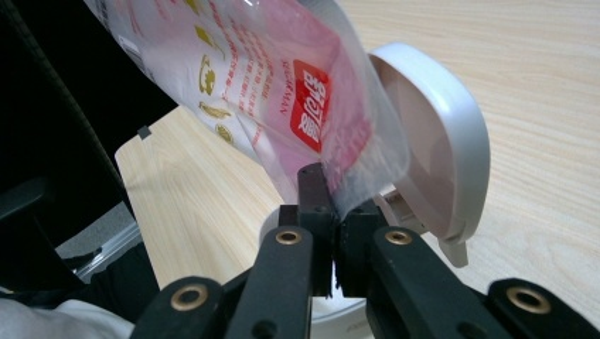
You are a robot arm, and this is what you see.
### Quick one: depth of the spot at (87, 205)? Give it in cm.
123.7 centimeters

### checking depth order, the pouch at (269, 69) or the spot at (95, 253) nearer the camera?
the pouch at (269, 69)

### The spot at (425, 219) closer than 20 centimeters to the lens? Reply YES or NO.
YES

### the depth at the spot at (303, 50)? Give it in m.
0.090 meters

